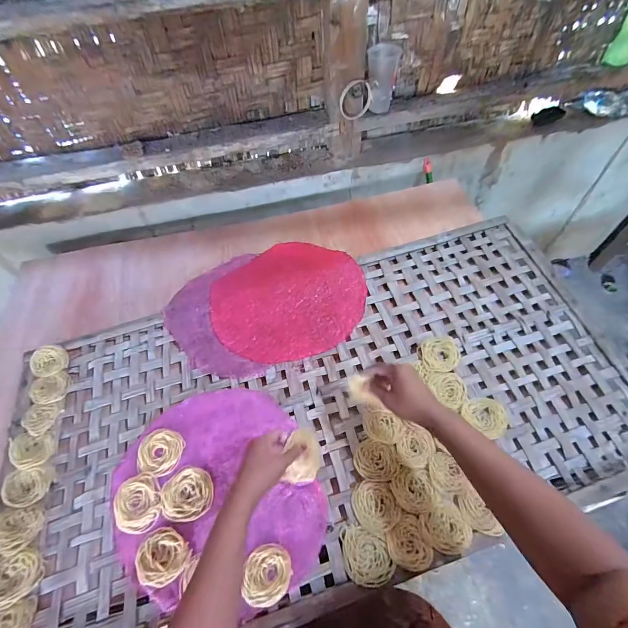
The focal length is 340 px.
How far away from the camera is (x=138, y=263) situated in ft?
2.911

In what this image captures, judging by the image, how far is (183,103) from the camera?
2.911ft

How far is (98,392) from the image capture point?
0.685 metres

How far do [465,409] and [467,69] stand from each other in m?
0.996

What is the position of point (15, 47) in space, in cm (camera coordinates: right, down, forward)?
(-62.2, -55.5, 71.0)

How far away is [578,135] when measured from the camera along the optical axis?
1133mm

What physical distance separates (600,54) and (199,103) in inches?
50.03

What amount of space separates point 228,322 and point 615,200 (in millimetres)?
1762

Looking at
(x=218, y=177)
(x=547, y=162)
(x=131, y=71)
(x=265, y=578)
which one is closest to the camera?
(x=265, y=578)

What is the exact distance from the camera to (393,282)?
2.582 feet

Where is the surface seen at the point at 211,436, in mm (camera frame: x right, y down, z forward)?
(-185, 221, 616)

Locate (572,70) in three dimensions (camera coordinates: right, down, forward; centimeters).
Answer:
(81.4, -76.5, 107.1)

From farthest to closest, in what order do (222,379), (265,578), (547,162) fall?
(547,162) → (222,379) → (265,578)

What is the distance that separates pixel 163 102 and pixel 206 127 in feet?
0.381

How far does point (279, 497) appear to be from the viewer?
22.18 inches

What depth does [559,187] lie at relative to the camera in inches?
51.85

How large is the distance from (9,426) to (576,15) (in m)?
1.745

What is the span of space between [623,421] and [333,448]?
0.525m

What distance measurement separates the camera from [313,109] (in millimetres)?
997

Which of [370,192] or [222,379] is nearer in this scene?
[222,379]

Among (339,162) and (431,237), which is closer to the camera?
(431,237)

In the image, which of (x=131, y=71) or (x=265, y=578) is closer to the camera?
(x=265, y=578)

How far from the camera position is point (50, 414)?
0.658m
